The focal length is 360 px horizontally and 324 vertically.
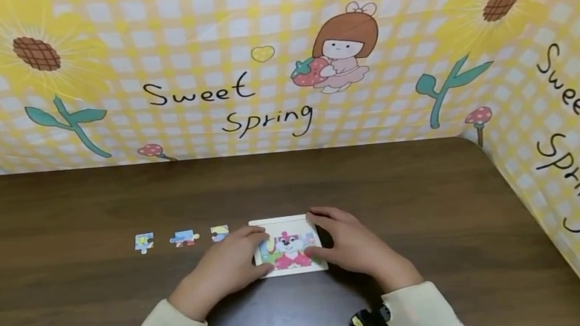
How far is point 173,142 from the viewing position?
25.05 inches

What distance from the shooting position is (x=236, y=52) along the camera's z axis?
48.1 cm

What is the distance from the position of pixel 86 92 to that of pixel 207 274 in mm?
334

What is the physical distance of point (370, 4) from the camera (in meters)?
0.482

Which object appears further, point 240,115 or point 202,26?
point 240,115

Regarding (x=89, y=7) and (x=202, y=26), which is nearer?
(x=89, y=7)

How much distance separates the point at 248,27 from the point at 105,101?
9.62 inches

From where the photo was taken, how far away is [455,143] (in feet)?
2.606

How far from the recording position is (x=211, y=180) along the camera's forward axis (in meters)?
0.696

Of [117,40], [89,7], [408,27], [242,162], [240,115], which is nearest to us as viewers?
[89,7]

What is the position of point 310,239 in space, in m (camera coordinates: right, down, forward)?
(0.032, 0.140, 0.602)

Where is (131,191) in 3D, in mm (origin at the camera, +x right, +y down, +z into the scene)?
(-301, 60, 653)

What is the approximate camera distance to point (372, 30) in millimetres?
517

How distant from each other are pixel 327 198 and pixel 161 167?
1.108 feet

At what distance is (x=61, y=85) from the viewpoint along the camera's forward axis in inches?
18.84

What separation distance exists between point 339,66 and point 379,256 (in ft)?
1.004

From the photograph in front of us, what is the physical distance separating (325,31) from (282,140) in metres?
0.248

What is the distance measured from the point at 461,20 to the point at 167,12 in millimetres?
402

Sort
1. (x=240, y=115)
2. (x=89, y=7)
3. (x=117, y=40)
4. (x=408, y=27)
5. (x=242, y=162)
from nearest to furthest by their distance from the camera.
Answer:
(x=89, y=7)
(x=117, y=40)
(x=408, y=27)
(x=240, y=115)
(x=242, y=162)

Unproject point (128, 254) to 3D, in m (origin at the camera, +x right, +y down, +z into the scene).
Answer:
(-0.260, 0.166, 0.555)

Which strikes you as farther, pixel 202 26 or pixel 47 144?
pixel 47 144

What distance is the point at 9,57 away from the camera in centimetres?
45.2

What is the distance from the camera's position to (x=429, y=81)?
0.638m
